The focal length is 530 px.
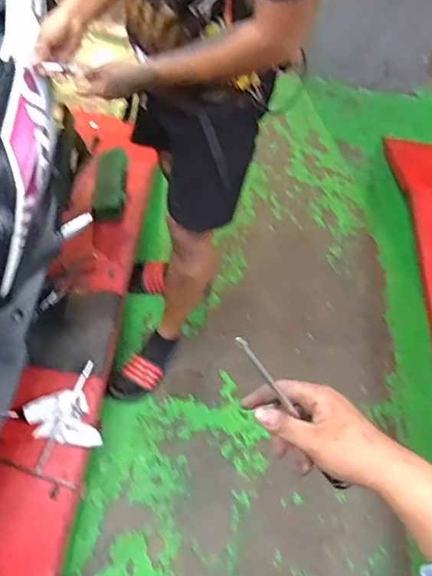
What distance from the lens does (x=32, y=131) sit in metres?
1.053

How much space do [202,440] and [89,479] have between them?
12.87 inches

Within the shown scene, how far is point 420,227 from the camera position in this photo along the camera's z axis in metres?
1.938

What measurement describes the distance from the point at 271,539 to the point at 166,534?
27.4cm

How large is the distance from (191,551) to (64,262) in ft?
2.825

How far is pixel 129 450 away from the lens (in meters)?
1.464

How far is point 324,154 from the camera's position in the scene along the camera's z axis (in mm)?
2257

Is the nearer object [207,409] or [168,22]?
[168,22]

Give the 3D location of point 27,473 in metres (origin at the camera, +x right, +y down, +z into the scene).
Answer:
(-0.446, 0.439, 1.248)

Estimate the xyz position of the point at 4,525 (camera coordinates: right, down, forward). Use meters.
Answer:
(-0.474, 0.533, 1.186)

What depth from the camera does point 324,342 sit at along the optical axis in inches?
68.92

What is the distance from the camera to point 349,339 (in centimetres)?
177.5

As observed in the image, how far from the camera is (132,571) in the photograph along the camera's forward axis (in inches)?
51.68

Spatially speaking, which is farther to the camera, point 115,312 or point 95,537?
point 115,312

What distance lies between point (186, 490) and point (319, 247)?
99.6 centimetres

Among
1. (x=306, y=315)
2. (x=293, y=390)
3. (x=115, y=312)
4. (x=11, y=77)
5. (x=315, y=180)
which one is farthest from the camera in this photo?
(x=315, y=180)

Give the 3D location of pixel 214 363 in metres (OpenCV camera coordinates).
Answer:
(-0.004, 0.232, 1.639)

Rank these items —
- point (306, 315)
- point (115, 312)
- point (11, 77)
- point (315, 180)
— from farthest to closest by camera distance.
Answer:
1. point (315, 180)
2. point (306, 315)
3. point (115, 312)
4. point (11, 77)

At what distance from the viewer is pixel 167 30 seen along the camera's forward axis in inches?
36.48

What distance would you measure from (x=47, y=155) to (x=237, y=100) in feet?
1.350

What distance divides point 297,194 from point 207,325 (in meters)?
0.738

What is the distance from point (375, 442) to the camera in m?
0.490

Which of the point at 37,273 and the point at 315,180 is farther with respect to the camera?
the point at 315,180
